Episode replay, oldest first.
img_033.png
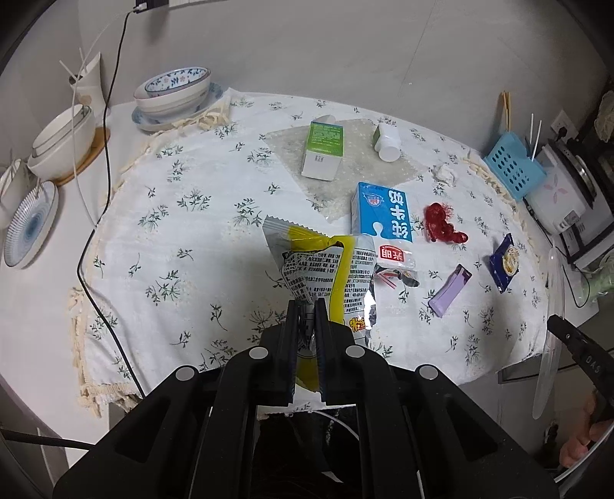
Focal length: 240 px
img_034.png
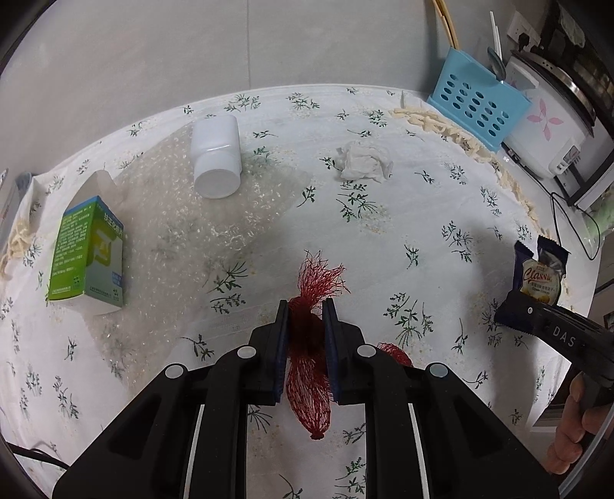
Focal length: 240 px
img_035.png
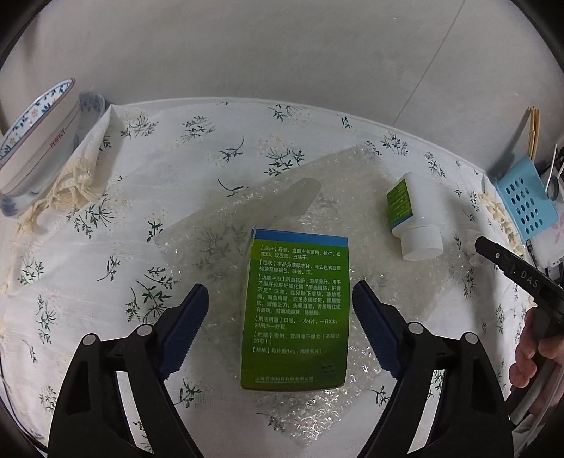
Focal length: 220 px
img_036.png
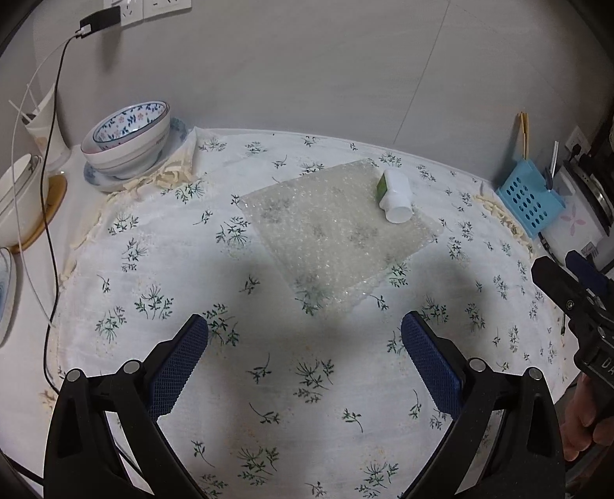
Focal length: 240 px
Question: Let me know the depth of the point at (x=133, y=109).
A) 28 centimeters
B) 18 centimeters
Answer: A

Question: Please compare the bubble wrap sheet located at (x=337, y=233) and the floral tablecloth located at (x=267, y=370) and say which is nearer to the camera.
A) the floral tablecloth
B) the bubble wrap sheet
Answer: A

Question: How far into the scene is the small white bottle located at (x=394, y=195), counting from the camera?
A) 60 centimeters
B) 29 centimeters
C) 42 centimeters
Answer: B

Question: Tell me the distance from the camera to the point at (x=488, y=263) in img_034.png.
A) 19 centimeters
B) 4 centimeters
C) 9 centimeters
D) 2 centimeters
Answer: A

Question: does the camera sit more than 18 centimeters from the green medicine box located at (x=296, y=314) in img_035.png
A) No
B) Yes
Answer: A

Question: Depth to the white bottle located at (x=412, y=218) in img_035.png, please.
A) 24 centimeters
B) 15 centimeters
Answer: B

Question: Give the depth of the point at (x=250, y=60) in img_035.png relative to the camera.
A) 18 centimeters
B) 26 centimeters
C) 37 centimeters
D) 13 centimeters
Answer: A

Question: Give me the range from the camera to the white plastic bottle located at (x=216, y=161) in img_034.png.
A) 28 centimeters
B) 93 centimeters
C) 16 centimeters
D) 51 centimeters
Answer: C

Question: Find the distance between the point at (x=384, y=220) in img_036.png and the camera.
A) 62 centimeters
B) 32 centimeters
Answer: B

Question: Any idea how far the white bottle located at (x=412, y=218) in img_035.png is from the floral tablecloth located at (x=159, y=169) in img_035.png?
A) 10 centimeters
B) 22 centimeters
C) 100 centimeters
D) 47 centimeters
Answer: B

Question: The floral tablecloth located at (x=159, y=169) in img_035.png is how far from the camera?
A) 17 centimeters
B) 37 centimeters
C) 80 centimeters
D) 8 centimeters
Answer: A

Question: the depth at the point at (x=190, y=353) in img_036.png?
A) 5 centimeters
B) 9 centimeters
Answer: B

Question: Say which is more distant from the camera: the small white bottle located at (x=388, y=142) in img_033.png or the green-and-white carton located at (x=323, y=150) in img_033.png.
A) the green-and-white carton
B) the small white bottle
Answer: B

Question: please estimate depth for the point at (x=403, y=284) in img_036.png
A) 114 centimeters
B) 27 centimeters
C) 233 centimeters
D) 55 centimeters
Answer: B

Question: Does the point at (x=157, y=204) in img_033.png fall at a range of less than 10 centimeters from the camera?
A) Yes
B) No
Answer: B

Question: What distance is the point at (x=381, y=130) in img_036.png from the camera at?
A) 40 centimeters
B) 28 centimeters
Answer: A

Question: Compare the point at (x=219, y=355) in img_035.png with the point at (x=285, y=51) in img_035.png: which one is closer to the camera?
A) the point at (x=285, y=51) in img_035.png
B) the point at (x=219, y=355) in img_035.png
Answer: B

